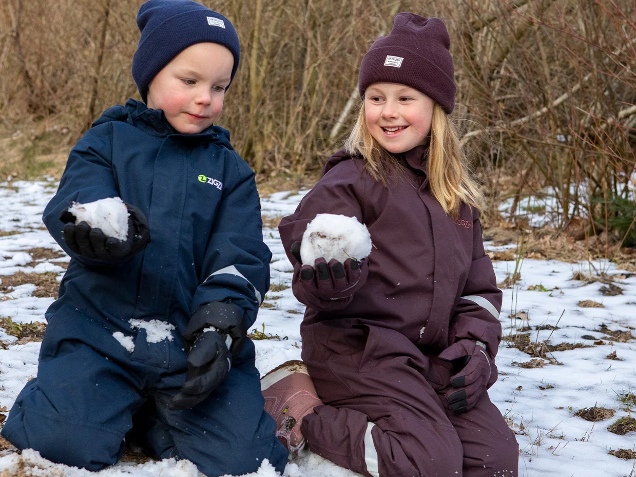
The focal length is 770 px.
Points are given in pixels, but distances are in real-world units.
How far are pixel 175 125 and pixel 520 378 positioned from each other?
1896mm

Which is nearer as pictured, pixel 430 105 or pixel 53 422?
pixel 53 422

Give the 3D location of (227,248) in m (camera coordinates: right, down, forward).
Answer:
(-0.29, 0.03, 2.46)

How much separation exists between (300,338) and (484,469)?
1.51 meters

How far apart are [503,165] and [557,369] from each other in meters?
3.27

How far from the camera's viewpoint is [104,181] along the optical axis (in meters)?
2.41

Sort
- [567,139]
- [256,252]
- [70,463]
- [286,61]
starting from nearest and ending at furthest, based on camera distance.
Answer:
[70,463], [256,252], [567,139], [286,61]

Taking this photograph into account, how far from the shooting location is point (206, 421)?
90.9 inches

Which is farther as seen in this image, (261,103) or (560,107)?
(261,103)

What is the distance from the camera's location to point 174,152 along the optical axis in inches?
99.8

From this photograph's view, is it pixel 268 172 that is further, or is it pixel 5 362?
pixel 268 172

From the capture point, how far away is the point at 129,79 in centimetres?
1003

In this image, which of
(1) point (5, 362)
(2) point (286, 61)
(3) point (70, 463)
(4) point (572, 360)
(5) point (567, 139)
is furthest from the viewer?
(2) point (286, 61)

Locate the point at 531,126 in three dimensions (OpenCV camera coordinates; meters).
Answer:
(1.69, -0.89, 6.13)

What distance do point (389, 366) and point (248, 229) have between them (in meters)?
0.65

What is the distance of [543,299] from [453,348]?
2427 mm

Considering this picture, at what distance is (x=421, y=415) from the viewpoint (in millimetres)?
2421

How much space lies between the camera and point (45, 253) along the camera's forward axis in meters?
5.55

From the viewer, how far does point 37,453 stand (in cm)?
217

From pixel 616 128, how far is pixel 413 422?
13.0ft

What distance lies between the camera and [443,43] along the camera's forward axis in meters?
2.77

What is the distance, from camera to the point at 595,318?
4.45 m

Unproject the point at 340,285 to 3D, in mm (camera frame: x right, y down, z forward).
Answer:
(65, 139, 2255)
